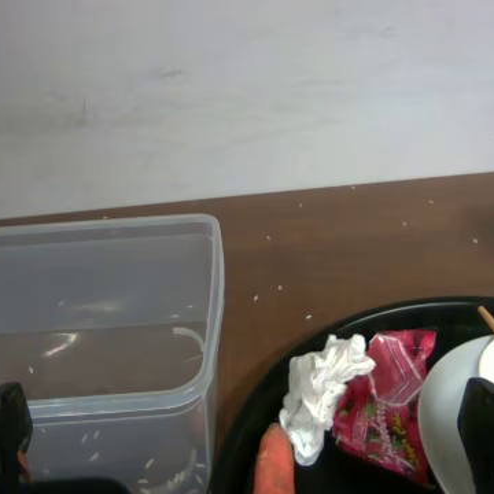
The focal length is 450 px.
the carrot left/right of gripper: Right
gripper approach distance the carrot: 10 centimetres
